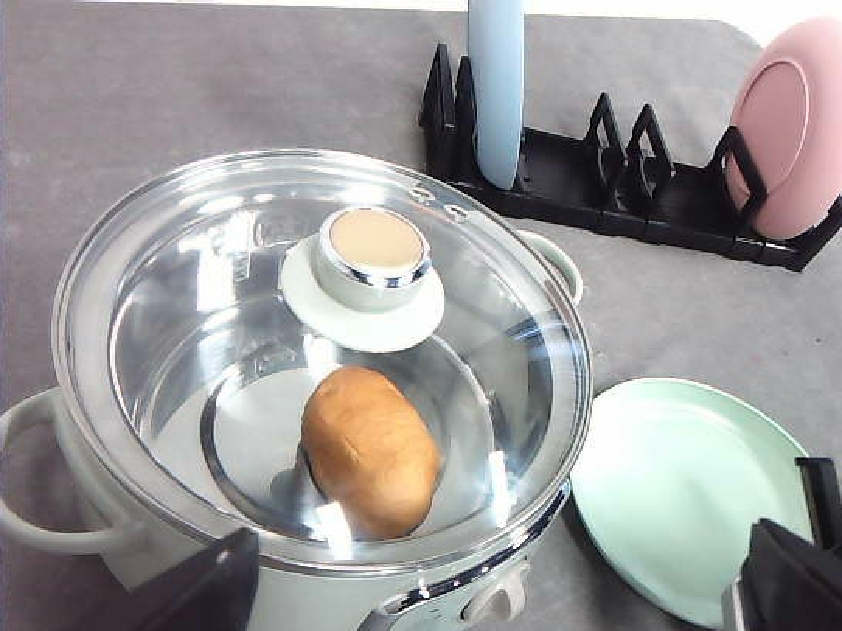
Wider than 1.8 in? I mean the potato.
Yes
